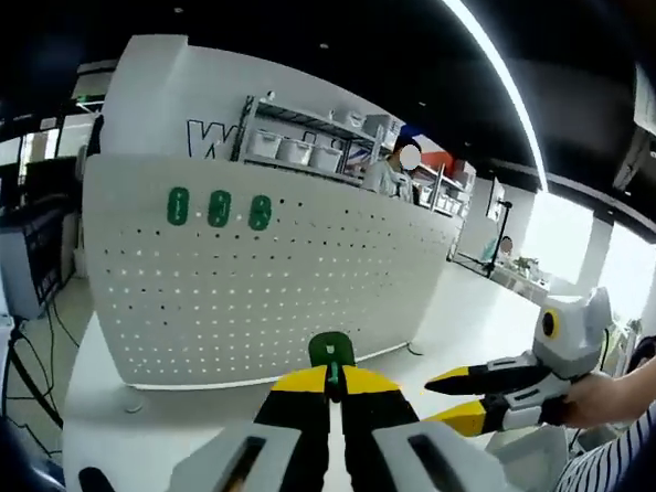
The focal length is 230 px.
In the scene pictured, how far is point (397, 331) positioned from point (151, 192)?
579 mm

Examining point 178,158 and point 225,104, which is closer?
point 178,158

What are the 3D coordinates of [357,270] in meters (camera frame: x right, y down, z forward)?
(0.050, 0.043, 0.400)

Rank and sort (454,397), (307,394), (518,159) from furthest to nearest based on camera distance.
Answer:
(518,159) → (454,397) → (307,394)

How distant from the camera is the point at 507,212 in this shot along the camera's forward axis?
1.736 meters

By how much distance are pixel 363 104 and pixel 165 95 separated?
2727 mm

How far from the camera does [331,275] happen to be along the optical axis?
0.375 metres

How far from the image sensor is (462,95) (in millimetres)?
2221

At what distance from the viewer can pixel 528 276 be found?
2450 millimetres

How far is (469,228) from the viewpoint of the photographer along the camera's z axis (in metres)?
4.497

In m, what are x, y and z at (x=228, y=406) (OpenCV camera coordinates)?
(-0.173, 0.271, 0.301)

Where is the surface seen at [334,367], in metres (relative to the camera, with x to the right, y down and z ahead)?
(0.003, 0.064, 0.111)

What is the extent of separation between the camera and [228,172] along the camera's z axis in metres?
0.246

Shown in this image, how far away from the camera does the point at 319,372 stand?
0.318ft

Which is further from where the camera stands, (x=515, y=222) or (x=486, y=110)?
(x=515, y=222)

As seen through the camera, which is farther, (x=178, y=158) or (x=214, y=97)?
(x=214, y=97)

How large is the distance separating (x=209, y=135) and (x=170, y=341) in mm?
2641

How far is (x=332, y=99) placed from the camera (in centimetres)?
276.9

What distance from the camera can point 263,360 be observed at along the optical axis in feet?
1.193

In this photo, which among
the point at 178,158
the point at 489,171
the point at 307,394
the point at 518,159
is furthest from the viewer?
the point at 489,171

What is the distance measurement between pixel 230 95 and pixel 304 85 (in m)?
0.959

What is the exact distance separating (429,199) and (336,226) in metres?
3.762

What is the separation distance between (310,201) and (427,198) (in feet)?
12.386
